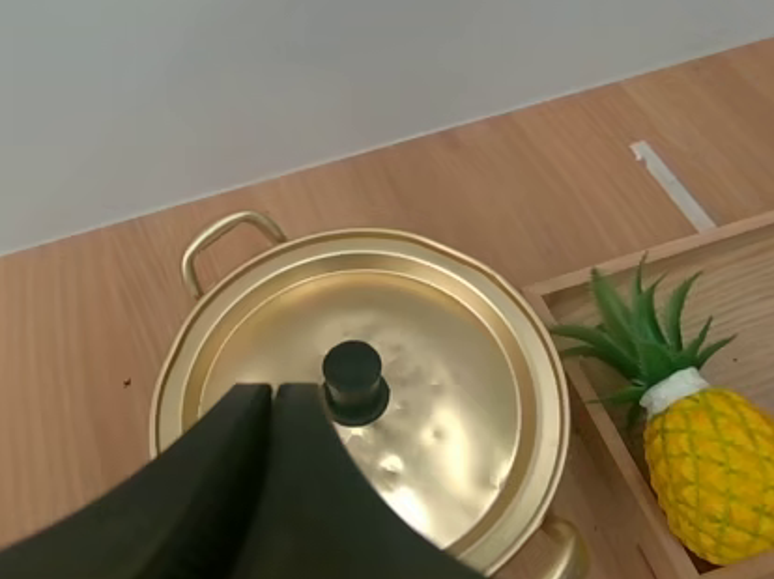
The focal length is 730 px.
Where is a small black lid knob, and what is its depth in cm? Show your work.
Position in the image: (354, 380)
Edges: (342, 342), (366, 424)
Size in the image = √((366 - 342)² + (424 - 342)²) = 85 px
Physical size ≈ 3.5 cm
Distance = focal length · physical size / size in the image = 730 · 3.5 / 85 = 30.1 cm
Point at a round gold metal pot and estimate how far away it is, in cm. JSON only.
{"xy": [464, 348], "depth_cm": 31.3}
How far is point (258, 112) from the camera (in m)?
0.438
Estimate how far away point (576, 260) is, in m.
0.423
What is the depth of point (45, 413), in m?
0.387
